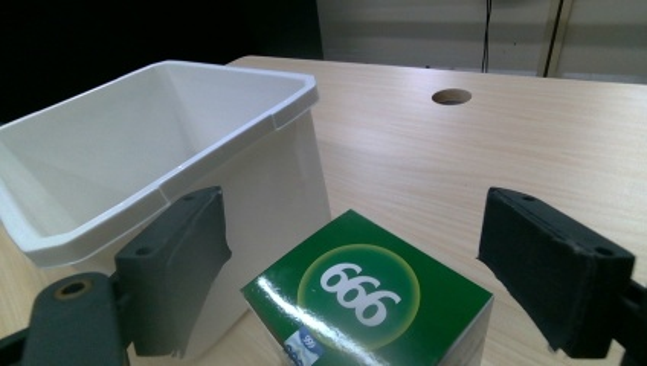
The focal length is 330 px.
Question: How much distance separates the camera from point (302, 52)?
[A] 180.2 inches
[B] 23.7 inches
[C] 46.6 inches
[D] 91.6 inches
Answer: [C]

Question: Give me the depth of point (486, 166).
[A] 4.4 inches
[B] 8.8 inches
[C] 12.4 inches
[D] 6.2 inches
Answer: [C]

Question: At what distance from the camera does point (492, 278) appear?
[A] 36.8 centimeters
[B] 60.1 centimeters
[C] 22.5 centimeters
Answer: [C]

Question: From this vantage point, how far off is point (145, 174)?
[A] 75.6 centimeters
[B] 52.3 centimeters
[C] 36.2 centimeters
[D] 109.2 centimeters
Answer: [C]

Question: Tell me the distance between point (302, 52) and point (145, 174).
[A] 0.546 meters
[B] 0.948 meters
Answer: [B]

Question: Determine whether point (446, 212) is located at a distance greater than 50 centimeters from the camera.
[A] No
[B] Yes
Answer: [A]

